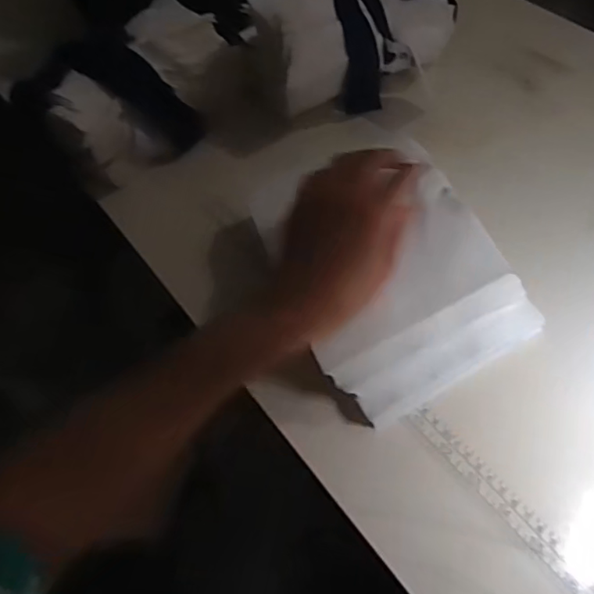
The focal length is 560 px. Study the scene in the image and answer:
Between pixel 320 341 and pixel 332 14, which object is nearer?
pixel 320 341

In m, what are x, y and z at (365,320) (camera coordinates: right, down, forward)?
(0.048, 0.013, 0.381)

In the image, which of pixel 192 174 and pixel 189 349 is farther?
pixel 192 174

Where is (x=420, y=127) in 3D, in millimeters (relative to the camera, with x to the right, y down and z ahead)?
(127, -174, 536)

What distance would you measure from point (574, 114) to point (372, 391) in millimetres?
364

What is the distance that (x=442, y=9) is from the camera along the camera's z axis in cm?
51.1

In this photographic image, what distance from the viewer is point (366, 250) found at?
1.209 ft

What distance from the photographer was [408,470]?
430 mm

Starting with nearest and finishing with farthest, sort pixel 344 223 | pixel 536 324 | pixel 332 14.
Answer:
pixel 344 223 → pixel 536 324 → pixel 332 14

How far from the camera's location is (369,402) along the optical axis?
39.1cm

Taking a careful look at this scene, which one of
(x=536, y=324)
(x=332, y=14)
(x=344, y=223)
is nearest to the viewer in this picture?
(x=344, y=223)

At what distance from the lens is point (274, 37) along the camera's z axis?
1.611 feet

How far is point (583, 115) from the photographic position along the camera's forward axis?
51.4 centimetres

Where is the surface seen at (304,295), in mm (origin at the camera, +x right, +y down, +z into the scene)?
(7, -5, 375)

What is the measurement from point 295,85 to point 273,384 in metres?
0.266

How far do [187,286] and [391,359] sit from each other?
0.629 ft

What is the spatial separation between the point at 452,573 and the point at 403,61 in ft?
1.445

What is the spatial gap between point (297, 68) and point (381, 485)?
0.355 m

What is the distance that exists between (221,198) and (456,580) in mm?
356

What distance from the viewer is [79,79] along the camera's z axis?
1.707 feet

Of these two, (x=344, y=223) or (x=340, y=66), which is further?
(x=340, y=66)

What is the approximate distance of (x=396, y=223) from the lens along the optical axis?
0.373 m

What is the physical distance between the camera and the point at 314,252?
0.372m
